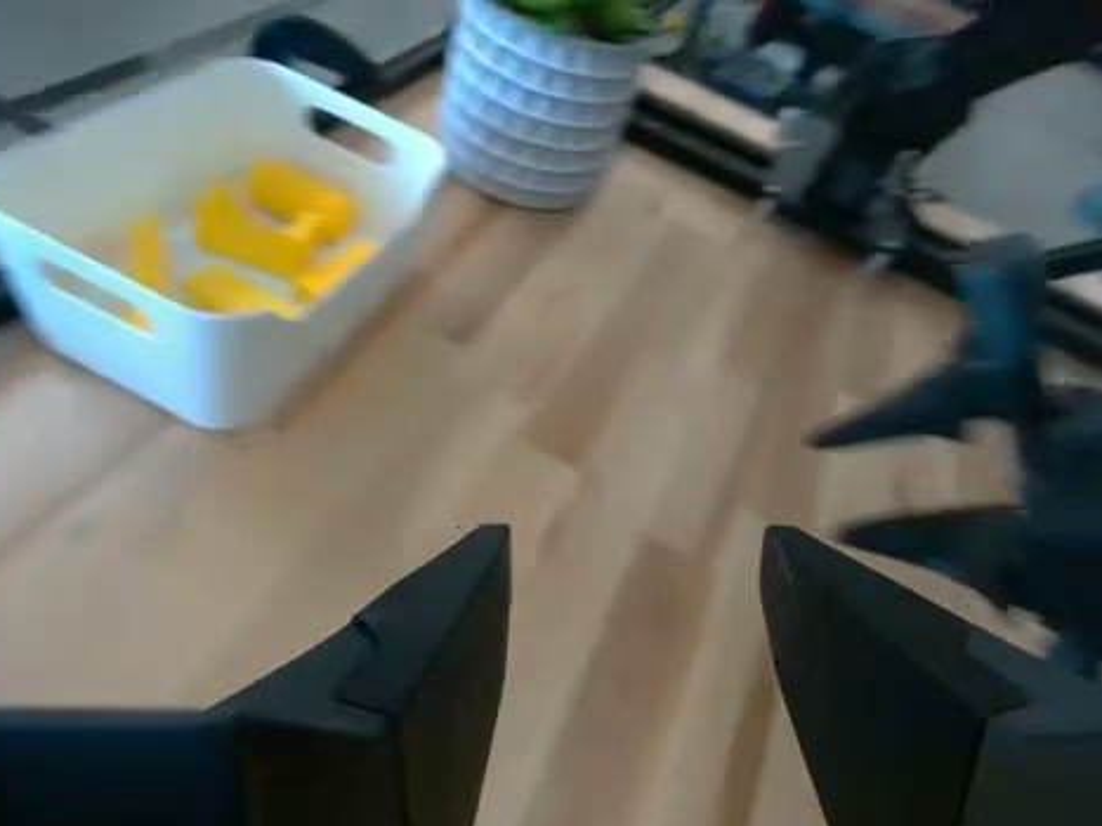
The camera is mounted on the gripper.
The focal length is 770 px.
Does the smooth white plastic bin have a width larger than 4 in?
Answer:
yes
the depth at the smooth white plastic bin in inches? Answer in a sentence.
Answer:
The smooth white plastic bin appears at a camera distance of 15.3 in.
